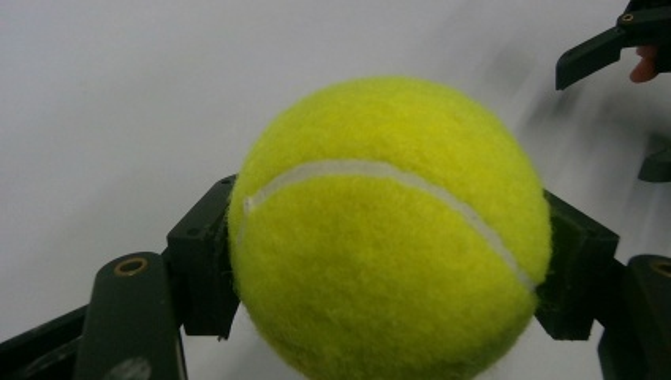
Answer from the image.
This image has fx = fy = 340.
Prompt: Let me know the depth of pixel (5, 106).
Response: Depth: 17.6 cm.

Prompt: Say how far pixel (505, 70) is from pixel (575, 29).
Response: I get 10.0 cm.

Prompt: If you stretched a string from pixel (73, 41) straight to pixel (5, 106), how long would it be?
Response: Roughly 5.1 cm.

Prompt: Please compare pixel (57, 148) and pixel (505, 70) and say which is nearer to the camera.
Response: Pixel (57, 148), I think.

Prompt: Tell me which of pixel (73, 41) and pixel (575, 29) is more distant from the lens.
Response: Probably pixel (575, 29).

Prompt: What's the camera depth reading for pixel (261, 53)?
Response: The camera is 22.3 cm from pixel (261, 53).

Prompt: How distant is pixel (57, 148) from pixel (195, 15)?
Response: They're about 11.6 cm apart.

